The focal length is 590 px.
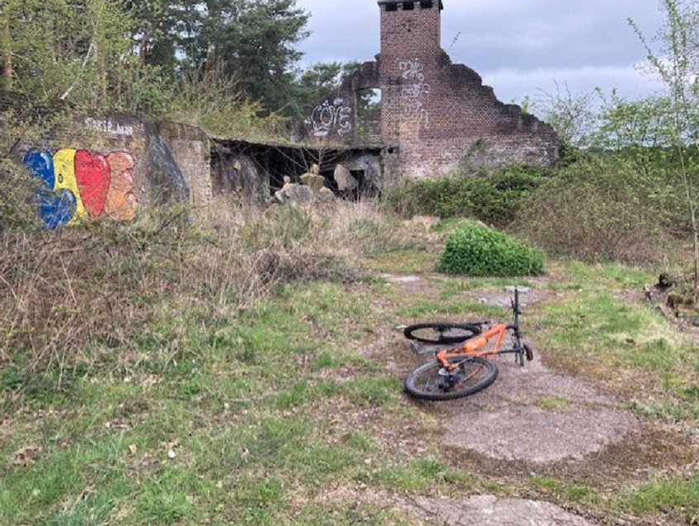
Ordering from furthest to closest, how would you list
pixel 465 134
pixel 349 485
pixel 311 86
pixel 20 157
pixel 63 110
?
pixel 311 86, pixel 465 134, pixel 20 157, pixel 63 110, pixel 349 485

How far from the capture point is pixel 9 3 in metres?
8.44

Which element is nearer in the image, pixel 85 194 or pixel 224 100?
pixel 85 194

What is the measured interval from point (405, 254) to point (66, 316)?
9.49 metres

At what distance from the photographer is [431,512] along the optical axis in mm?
3385

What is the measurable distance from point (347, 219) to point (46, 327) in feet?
31.2

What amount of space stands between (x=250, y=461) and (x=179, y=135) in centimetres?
1173

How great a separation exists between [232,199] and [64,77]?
3.58 metres

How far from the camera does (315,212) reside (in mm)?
13353

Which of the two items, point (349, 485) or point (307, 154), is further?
point (307, 154)

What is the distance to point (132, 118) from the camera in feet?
39.2

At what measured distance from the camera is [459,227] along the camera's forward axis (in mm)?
16719

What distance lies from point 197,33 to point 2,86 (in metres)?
19.1

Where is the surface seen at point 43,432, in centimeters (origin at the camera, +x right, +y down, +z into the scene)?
(-215, 119, 414)

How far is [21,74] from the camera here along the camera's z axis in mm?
11184

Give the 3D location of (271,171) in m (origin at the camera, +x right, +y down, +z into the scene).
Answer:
(-3.00, -3.50, 22.70)

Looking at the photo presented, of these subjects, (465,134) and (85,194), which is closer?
(85,194)

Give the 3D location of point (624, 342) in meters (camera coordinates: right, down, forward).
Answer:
(3.09, 0.90, 6.61)

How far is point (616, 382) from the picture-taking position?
18.1 ft

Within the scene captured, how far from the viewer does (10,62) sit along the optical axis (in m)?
10.0

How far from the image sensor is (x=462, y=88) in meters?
22.6

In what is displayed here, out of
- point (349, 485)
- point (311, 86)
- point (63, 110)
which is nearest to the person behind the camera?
point (349, 485)

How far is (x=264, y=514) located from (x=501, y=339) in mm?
3371
